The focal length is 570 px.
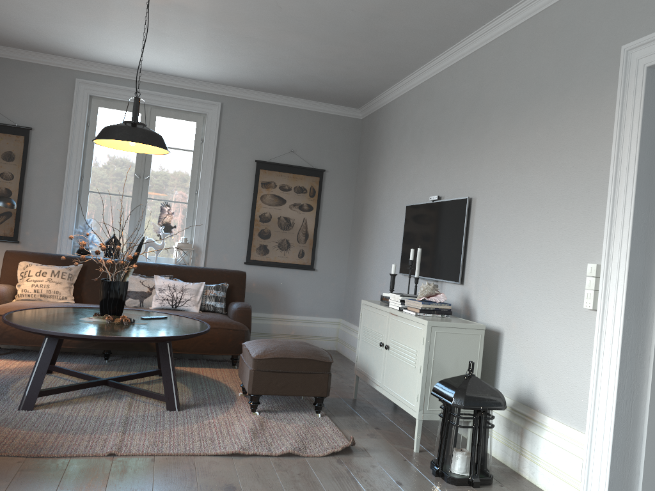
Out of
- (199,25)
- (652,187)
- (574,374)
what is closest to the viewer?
(652,187)

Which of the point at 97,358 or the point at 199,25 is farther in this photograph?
the point at 97,358

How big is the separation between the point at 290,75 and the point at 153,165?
5.74 feet

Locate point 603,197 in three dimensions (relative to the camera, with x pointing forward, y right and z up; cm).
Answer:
(275, 134, 22)

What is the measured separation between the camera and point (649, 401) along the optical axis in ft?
8.35

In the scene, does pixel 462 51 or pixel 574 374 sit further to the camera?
pixel 462 51

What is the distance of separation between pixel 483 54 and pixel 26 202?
175 inches

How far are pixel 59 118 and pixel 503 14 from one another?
4292 millimetres

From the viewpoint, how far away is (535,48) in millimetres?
3413

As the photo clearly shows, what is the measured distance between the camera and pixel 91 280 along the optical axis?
514cm

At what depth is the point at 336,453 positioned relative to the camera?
10.2 ft

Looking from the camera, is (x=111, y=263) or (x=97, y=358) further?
(x=97, y=358)

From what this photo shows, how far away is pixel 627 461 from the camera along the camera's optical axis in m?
2.55

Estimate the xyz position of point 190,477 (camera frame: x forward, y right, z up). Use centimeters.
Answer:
(259, -63, -108)

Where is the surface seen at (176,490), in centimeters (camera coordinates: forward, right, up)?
(245, -65, -107)

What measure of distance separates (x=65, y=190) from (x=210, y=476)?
13.0 ft

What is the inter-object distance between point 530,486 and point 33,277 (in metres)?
4.15

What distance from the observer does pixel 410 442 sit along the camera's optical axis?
3.43 meters

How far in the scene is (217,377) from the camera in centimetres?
450

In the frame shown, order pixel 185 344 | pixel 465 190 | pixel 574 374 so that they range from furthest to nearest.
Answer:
pixel 185 344, pixel 465 190, pixel 574 374

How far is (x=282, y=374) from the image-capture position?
361cm

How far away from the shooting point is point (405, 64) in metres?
4.79

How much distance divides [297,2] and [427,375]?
8.39 ft
